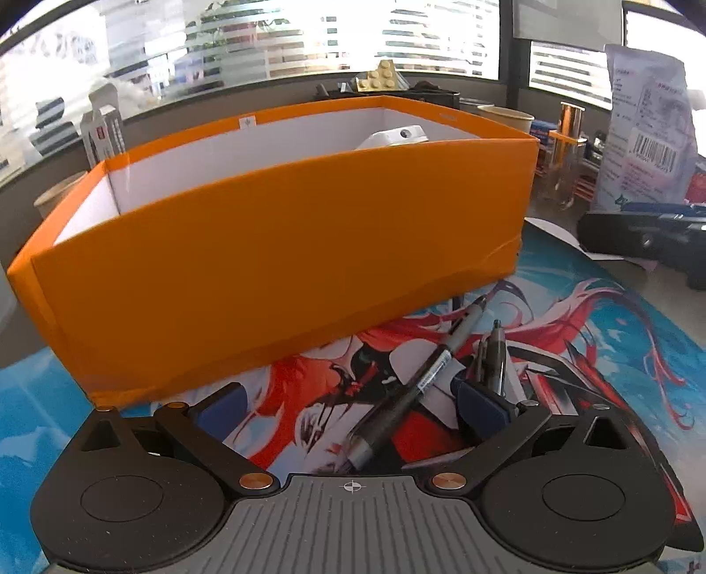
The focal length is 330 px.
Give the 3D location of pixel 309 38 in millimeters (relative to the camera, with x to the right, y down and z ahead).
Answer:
(-63, -372, 345)

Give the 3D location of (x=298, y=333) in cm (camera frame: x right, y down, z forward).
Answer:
(-2.8, 1.4, 16.3)

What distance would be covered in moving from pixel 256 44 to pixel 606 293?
19.26 inches

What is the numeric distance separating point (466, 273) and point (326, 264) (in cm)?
9.5

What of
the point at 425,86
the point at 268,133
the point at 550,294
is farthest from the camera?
the point at 425,86

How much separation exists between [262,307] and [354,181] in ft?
0.223

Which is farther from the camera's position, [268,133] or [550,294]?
[268,133]

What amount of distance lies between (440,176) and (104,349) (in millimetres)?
177

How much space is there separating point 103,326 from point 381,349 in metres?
0.143

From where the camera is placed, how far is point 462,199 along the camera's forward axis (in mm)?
157

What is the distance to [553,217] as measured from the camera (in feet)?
0.996

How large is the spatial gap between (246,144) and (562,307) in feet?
0.967

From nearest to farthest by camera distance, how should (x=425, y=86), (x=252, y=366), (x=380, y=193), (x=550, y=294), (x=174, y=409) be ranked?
(x=174, y=409) < (x=380, y=193) < (x=252, y=366) < (x=550, y=294) < (x=425, y=86)

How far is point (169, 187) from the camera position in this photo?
25.5cm

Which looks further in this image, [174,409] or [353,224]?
[353,224]

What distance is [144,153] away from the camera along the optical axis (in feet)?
0.736

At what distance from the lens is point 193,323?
133 mm

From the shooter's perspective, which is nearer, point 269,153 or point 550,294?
point 550,294

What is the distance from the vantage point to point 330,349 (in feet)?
0.596

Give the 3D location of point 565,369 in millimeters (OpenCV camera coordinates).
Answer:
(122, 38, 160)

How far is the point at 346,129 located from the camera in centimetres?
29.7

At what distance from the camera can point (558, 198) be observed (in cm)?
32.1

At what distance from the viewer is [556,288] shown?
21.3cm
